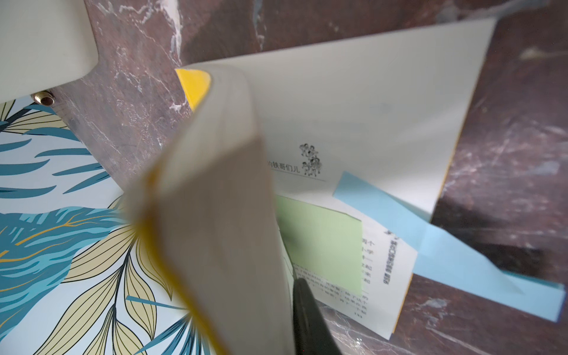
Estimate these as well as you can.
**If the pale green sticky note @ column 322, row 234 and the light blue sticky note @ column 448, row 261 were both pushed leftward across the camera's view, which of the pale green sticky note @ column 322, row 234 or the light blue sticky note @ column 448, row 261 would be in the lead?
(A) the pale green sticky note (B) the light blue sticky note**
(A)

**Suppose the light blue sticky note @ column 448, row 261 slid a tiny bit right within the picture. Would its on-screen distance from the pale green sticky note @ column 322, row 234 grow?
(A) no (B) yes**
(B)

**Suppose a depth sensor's output is colored so far things are bright and near things are dark. Which of the light blue sticky note @ column 448, row 261 or the pale green sticky note @ column 322, row 234 shows up brighter?
(A) the pale green sticky note (B) the light blue sticky note**
(A)

**If the lens is focused on the light blue sticky note @ column 448, row 261, should I tell the photographer to turn the focus nearer or farther to sharpen the pale green sticky note @ column 322, row 234?
(A) farther (B) nearer**
(A)

